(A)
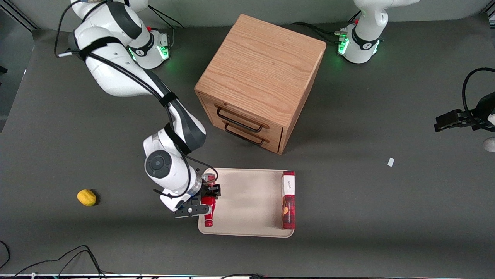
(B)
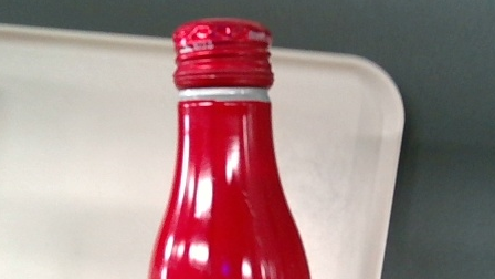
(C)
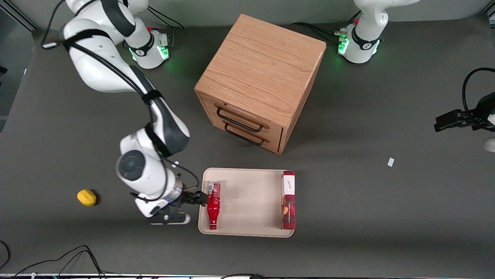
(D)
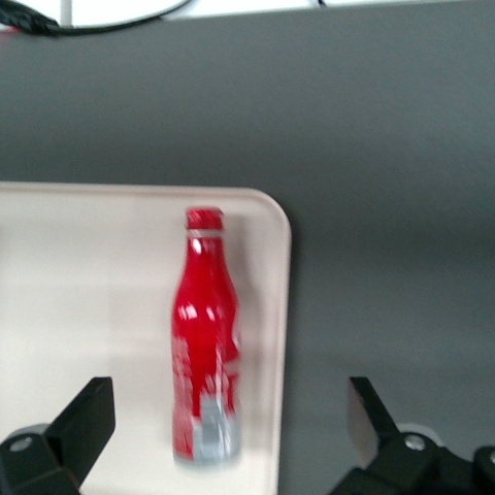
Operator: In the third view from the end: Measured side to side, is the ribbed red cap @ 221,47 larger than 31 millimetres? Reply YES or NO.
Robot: NO
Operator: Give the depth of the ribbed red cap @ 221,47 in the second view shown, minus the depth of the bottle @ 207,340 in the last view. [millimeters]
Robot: -191 millimetres
